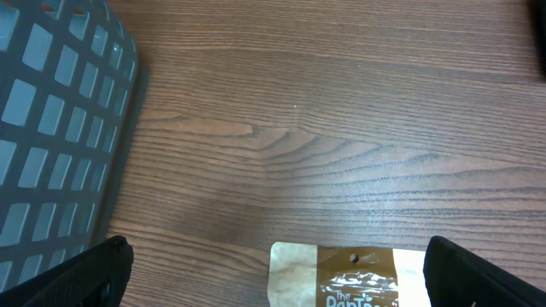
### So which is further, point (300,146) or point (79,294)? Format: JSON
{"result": "point (300,146)"}

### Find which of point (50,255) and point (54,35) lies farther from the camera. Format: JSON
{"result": "point (50,255)"}

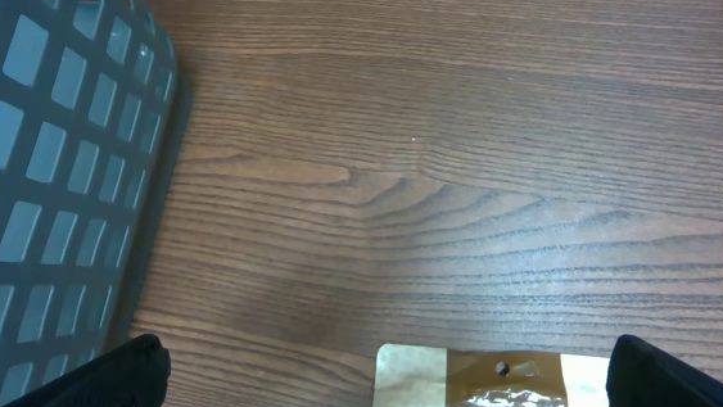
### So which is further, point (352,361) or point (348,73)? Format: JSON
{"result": "point (348,73)"}

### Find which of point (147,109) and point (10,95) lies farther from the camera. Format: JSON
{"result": "point (147,109)"}

